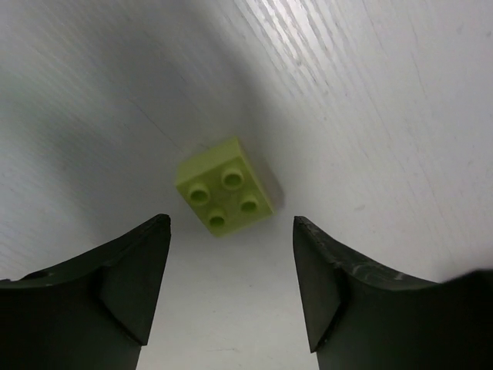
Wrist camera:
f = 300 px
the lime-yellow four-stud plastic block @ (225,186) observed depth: 12.8 cm
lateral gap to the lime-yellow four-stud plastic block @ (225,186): Left 0.1 cm
